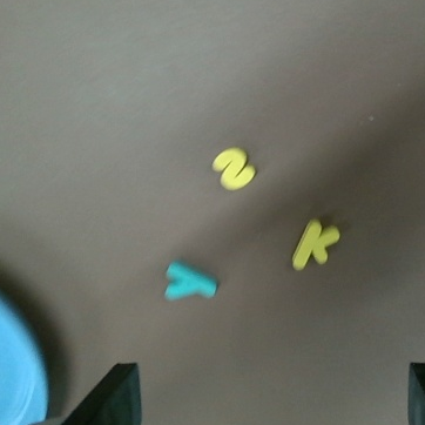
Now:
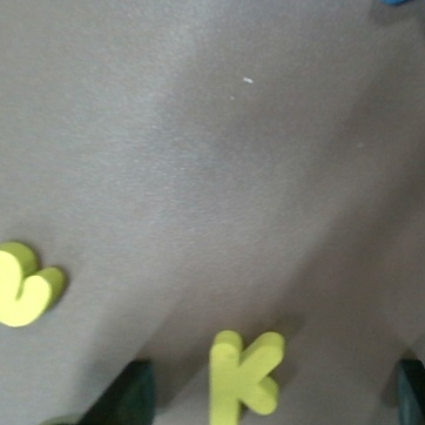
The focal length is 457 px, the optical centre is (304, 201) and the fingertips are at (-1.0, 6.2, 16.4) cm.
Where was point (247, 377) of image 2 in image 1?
[320, 243]
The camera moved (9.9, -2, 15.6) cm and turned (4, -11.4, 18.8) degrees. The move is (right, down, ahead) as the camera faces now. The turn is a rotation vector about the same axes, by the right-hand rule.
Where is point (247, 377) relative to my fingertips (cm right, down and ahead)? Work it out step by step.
Match in image 1: (320, 243)
Lens distortion: small
With the camera's turn undone = (320, 243) rotated by (-4, 11.4, -18.8) degrees = (431, 254)
Shift in x = 431 - 247 = 184 px
Pixels from centre = 431 - 304 = 127 px
Depth = (focal length * move right - pixels from centre * move ahead) / shift = (457 * 9.9 - 127 * 15.6) / 184 = (4524.3 - 1981.2) / 184 = 2543.1 / 184 = 13.8 cm
Right of the camera = (x - centre x) * depth / focal length = (247 - 304) * 13.8 / 457 = -1.7 cm
Down from the camera = (y - centre y) * depth / focal length = (377 - 201) * 13.8 / 457 = 5.3 cm
Offset = (right, down, depth) - fingertips = (-1.7, 5.3, 13.8) - (-1.0, 6.2, 16.4) = (-0.7, -0.9, -2.6) cm
Between the fingers? maybe
